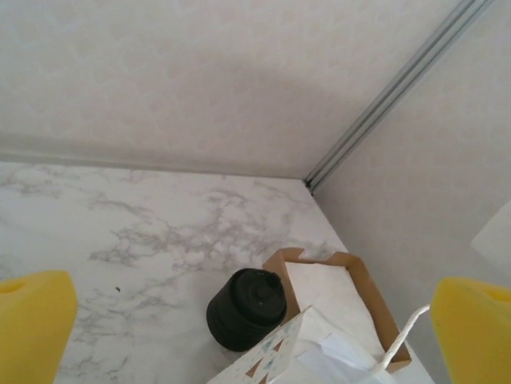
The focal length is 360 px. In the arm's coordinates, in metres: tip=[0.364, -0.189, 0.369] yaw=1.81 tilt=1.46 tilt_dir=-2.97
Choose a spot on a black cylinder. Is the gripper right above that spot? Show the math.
Black cylinder: pixel (246, 308)
Going straight down, the gripper lands: below the picture
Error right in the picture: about 0.153 m
Error up in the picture: about 0.200 m
Picture right, in the arm's axes = (cos(yaw), sin(yaw)) = (cos(1.81), sin(1.81)) = (-0.237, 0.972)
Picture up, in the arm's axes = (-sin(yaw), cos(yaw)) = (-0.972, -0.237)
Move = error right * picture right + error up * picture up = 0.153 * (-0.237, 0.972) + 0.200 * (-0.972, -0.237) = (-0.231, 0.101) m
Target = tip + move = (0.364, -0.189) + (-0.231, 0.101) = (0.133, -0.088) m
Distance to move = sqrt((-0.231)^2 + 0.101^2) = 0.252 m
Lined up (within 0.02 m)? 0.252 >= 0.02, so no
